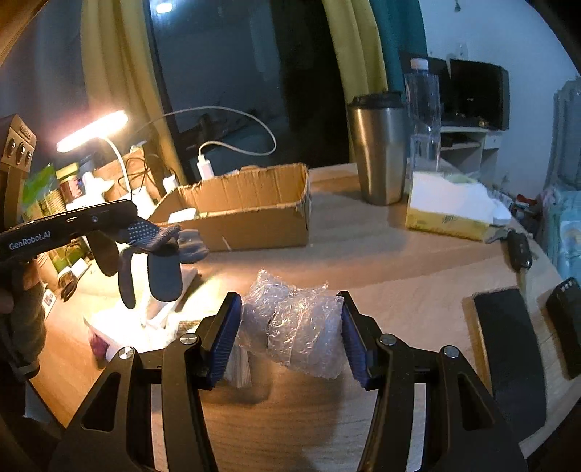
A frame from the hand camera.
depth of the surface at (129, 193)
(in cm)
44.7 centimeters
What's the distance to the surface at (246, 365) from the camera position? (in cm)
17.2 centimeters
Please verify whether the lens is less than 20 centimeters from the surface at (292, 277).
Nope
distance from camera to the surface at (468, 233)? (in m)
0.217 meters
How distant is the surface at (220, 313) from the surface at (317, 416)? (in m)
0.119 meters
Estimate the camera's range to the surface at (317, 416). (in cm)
12.9 centimeters
